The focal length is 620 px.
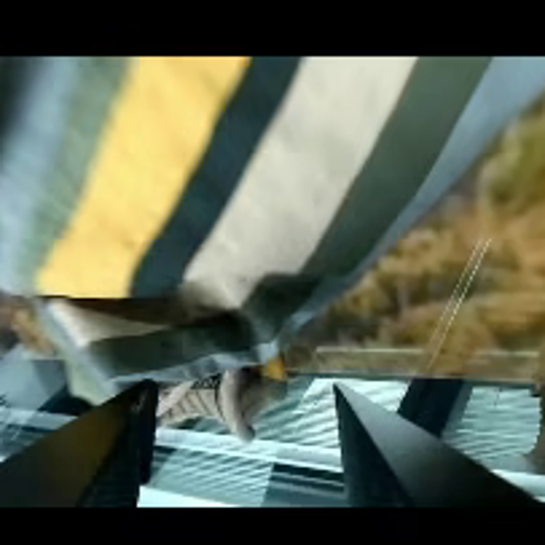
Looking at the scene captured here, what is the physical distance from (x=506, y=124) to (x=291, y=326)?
9.1cm

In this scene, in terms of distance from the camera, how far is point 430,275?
0.174 m

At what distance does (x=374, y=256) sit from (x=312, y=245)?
0.018 m

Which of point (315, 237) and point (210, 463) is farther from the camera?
point (210, 463)

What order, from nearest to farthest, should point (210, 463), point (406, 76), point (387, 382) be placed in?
point (406, 76) → point (387, 382) → point (210, 463)

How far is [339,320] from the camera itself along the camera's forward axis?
0.200 m

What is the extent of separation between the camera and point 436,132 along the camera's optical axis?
0.151 m

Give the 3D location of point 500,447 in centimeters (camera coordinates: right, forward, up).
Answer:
(7.2, 19.6, -5.5)

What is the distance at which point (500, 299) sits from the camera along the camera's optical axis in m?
0.169

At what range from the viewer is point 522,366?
6.97 inches

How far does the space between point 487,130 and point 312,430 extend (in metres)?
0.134

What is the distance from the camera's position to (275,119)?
0.166m

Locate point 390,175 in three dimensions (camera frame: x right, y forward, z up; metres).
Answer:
(0.030, 0.162, 0.024)

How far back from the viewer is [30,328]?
290 millimetres

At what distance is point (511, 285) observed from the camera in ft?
0.542

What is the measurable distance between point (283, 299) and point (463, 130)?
0.078 meters

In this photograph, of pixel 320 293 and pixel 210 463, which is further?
pixel 210 463

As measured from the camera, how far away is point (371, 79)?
0.151 meters

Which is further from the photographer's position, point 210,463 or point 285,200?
point 210,463

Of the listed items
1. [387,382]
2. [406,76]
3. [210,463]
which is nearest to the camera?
[406,76]

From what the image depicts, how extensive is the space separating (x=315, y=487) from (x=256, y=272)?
0.110 metres

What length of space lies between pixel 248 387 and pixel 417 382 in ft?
0.203

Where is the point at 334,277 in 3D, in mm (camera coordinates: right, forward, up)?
(19, 188, -2)
